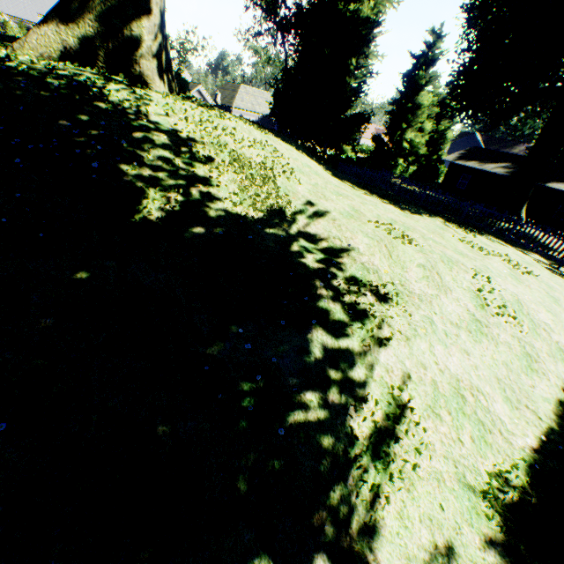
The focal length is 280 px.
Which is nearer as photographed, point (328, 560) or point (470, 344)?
point (328, 560)

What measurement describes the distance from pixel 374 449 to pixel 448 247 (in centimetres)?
716

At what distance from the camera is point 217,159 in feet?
24.9

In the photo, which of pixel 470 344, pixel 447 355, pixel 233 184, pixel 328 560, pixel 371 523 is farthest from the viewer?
pixel 233 184

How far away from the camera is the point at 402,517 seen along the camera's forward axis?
11.6ft

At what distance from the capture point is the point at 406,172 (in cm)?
3869

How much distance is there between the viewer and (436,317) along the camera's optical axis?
19.7 feet

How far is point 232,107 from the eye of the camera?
5562 cm

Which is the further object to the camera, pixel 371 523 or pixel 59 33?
pixel 59 33

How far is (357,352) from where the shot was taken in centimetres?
479

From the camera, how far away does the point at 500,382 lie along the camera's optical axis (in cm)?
574

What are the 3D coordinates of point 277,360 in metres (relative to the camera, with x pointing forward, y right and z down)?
(4.33, -0.07, 1.21)

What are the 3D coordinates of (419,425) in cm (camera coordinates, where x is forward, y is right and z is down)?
(446, 218, 226)

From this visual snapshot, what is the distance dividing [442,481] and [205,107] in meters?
11.8

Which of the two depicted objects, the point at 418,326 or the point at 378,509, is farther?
the point at 418,326

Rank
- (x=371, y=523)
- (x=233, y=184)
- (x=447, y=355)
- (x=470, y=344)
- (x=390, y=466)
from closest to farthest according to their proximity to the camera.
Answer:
(x=371, y=523)
(x=390, y=466)
(x=447, y=355)
(x=470, y=344)
(x=233, y=184)

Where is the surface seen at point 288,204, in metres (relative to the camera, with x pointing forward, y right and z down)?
(7.37, 0.17, -2.01)

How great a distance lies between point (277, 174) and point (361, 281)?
4.48m

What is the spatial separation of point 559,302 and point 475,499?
8.11 m

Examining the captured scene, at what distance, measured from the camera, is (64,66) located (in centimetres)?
740

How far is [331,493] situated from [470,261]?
25.0 feet

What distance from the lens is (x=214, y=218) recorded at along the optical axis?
6004 mm

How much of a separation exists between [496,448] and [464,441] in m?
0.75
